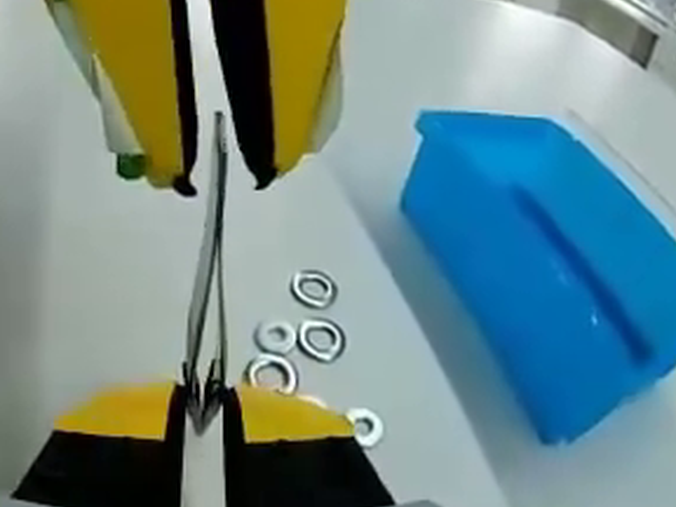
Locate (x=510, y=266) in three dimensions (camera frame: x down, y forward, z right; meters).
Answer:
(0.008, 0.199, 0.072)

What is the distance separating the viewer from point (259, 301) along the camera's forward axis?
196 millimetres

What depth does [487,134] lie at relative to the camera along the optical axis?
10.55 inches

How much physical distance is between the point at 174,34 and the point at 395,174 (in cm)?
24.1

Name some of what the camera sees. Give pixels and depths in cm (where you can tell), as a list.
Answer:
- small flat silver ring washers (320,336)
- smooth white table (41,367): 14.3 cm
- thin silver metal tweezers (210,261)
- blue rectangular plastic container (569,261)

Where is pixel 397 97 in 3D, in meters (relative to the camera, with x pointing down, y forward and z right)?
(-0.119, 0.376, 0.050)

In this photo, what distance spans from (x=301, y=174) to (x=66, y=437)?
20.8cm

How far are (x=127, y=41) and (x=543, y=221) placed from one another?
0.940 feet

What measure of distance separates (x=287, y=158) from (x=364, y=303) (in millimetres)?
148

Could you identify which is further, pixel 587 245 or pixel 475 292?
pixel 587 245

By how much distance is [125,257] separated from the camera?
0.621ft

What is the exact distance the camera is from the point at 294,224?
0.235m

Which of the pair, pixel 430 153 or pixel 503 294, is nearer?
pixel 503 294

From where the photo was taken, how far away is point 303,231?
234mm

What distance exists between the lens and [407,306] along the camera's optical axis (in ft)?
0.716

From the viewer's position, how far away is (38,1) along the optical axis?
356 mm

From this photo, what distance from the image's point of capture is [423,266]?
240mm

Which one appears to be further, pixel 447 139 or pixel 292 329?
pixel 447 139
